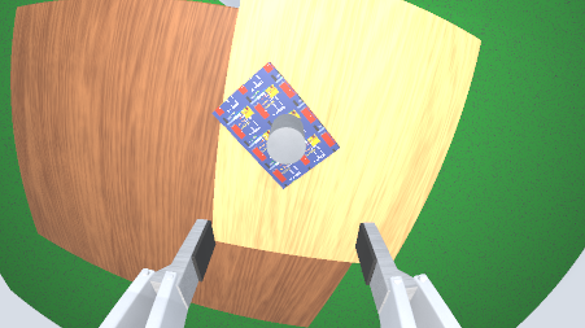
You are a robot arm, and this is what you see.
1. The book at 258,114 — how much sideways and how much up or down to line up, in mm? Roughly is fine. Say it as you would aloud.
Left forty-eight millimetres; up twenty-five millimetres
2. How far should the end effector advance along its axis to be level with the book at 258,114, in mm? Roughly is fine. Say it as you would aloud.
Two hundred fifty-six millimetres
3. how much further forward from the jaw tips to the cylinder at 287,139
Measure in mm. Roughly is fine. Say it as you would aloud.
One hundred seventy-four millimetres
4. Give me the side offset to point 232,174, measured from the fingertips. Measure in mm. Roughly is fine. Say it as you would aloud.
Left one hundred two millimetres
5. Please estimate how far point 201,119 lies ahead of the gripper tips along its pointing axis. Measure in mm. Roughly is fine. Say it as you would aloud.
Two hundred sixty-nine millimetres
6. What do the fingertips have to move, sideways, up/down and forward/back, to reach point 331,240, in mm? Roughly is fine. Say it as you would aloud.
Right eighty-seven millimetres; down two hundred thirty-seven millimetres; forward two hundred seventy-one millimetres
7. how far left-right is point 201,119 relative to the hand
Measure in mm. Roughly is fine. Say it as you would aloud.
Left one hundred forty-eight millimetres
